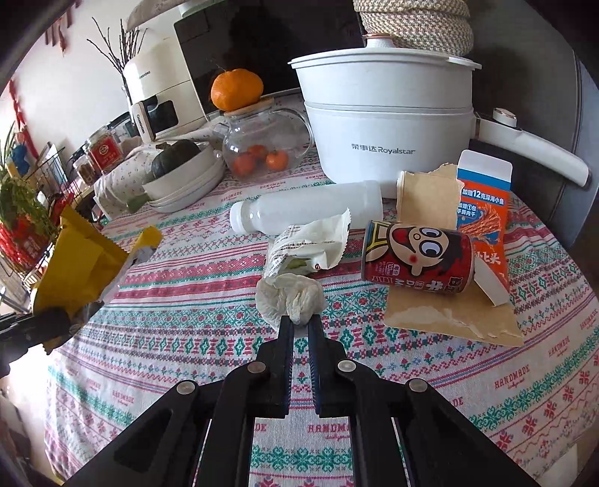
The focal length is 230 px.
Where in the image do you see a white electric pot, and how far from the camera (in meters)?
[385,135], 0.182 meters

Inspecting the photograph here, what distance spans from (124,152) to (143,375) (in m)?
0.685

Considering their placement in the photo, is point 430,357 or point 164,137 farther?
point 164,137

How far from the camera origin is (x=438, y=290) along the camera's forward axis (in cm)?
15.0

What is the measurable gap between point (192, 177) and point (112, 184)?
41.1cm

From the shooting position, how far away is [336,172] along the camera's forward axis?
0.853 ft

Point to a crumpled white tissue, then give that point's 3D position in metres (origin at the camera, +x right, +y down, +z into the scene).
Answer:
(292, 296), at (-0.005, 0.017, 0.122)

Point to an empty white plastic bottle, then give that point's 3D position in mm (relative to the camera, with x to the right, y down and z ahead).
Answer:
(306,210), at (6, -52, 220)

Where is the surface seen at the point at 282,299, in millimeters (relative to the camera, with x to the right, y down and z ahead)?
(-10, 19, 123)

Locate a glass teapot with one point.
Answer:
[261, 146]

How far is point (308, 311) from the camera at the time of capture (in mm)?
117

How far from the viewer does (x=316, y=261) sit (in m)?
0.177

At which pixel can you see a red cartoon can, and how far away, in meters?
(417, 256), 0.144 meters

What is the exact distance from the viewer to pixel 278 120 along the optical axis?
11.83 inches

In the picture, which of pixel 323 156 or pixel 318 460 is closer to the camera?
pixel 318 460

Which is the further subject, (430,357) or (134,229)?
(134,229)

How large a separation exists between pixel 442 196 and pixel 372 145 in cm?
8.6

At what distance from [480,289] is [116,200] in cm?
80.4

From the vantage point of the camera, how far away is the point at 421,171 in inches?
7.75

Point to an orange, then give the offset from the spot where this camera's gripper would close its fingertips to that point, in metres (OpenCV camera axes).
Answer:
[236,88], offset (-0.093, -0.283, 0.118)

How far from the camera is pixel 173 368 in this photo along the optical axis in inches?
6.77

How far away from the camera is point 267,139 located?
1.049 ft

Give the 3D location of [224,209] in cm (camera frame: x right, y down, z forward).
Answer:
(-11.3, -7.9, 32.2)
